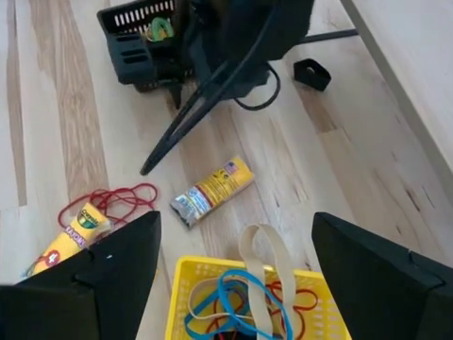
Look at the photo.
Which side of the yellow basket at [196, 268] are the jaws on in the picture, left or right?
Right.
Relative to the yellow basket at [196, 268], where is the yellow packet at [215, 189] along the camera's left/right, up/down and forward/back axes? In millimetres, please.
Right: 18 millimeters / up: 70 millimeters / forward: 50 millimeters.
